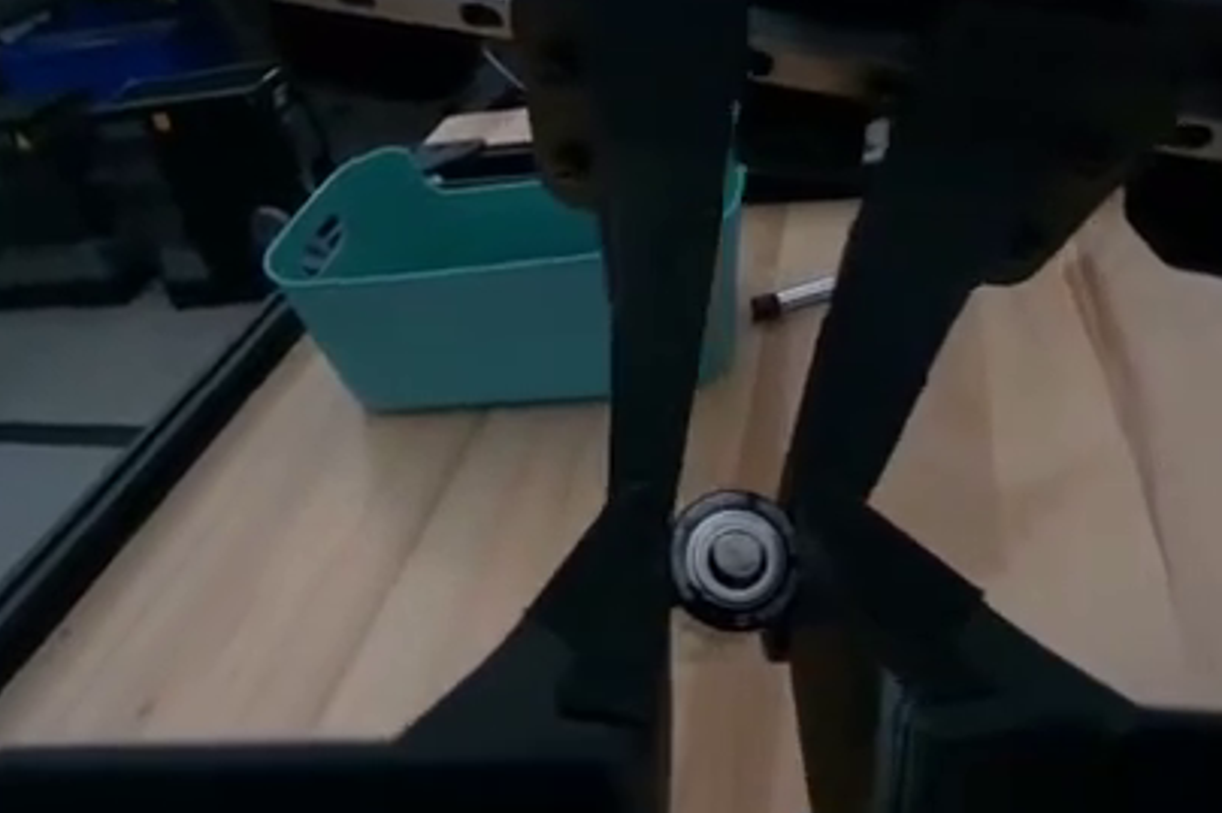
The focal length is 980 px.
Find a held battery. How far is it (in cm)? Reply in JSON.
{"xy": [730, 554], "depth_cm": 9.8}
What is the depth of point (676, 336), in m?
0.12
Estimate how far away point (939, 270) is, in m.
0.12
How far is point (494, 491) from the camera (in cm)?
38.6
